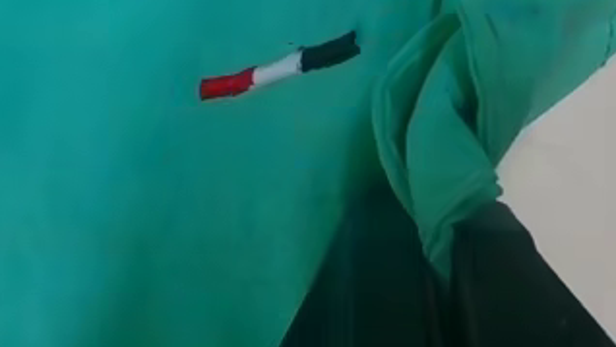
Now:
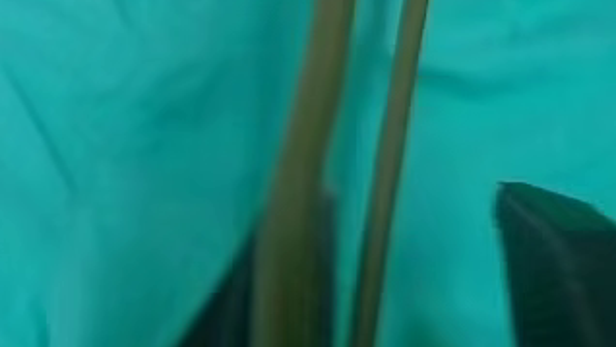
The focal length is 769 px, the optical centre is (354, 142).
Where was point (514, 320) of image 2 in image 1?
on the gripper
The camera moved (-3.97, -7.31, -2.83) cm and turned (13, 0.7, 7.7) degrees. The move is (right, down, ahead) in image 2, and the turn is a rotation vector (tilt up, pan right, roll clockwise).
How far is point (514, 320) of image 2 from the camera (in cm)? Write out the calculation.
Same point in image 1: it moves with the camera, so can't triangulate
Depth ≈ 9.2 cm
